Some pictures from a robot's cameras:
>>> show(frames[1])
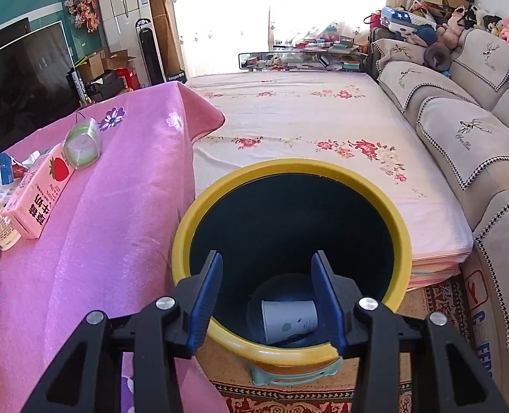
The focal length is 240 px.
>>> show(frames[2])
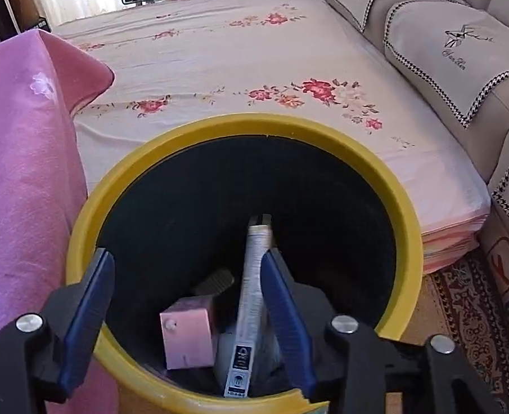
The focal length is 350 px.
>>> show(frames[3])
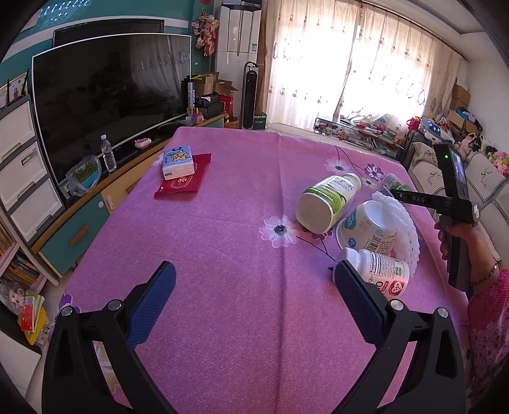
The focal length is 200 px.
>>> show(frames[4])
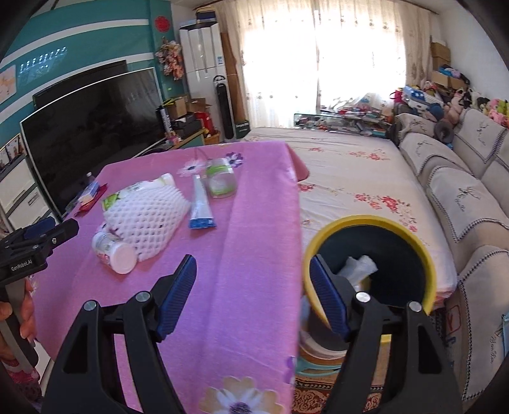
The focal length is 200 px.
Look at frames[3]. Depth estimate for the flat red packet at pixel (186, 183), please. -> 30.0 cm
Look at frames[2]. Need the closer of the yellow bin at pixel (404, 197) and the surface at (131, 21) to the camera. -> The yellow bin at pixel (404, 197)
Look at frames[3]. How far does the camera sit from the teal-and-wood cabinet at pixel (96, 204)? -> 84.9 cm
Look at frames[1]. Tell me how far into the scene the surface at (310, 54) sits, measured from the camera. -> 198.8 cm
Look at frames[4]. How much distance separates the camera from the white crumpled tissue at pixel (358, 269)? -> 33.4 cm
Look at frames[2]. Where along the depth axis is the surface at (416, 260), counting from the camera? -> 19.4 cm
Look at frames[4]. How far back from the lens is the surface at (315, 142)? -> 186.4 cm
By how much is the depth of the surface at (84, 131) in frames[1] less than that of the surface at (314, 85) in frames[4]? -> 193.8 cm
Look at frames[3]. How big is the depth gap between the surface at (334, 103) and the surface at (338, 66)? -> 37.7 cm
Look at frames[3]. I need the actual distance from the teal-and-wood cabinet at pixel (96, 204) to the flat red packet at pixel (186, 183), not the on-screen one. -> 95.6 cm
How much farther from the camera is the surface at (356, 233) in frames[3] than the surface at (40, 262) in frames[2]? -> 4.5 cm
